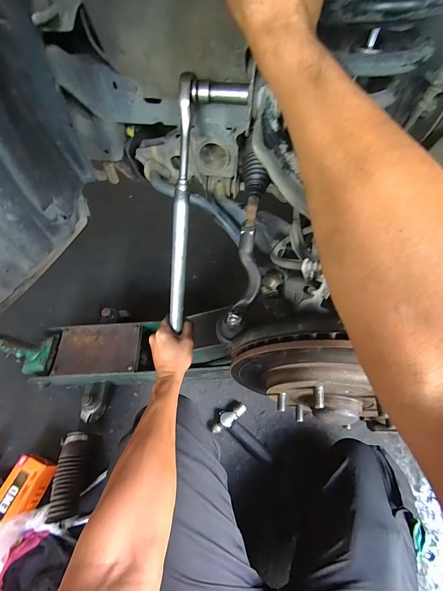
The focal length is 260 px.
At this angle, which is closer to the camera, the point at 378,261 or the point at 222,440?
the point at 378,261

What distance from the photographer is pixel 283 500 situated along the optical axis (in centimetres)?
64.7

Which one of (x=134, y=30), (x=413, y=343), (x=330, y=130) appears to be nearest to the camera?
(x=413, y=343)

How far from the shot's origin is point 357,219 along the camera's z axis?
0.487ft

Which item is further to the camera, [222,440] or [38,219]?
[222,440]

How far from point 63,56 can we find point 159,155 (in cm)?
22.9

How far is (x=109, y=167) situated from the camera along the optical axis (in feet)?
1.812

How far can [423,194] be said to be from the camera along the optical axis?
0.137 meters

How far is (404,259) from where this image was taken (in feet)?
0.437

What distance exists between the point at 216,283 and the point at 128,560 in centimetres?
99.4

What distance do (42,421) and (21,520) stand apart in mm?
242

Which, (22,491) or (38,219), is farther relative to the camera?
(22,491)

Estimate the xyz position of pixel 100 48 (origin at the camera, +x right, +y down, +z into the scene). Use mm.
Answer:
(-172, -350, 367)

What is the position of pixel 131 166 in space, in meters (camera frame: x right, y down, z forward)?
(-0.214, -0.307, 0.619)

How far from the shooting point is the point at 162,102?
44.4 cm

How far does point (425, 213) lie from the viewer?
132mm

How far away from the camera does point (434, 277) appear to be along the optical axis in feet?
0.412

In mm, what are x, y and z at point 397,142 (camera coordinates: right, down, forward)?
(102, -89, 150)

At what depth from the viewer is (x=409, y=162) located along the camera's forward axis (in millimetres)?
145

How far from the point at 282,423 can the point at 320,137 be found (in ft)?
2.503

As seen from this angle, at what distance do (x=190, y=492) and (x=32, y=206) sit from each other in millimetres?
488

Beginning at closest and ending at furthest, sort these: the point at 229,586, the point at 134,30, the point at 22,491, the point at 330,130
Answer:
the point at 330,130, the point at 134,30, the point at 229,586, the point at 22,491

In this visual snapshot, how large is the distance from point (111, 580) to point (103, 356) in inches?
22.45
